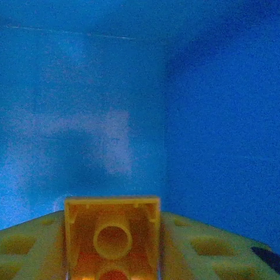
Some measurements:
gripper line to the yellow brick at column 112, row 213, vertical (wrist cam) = up by 12 millimetres
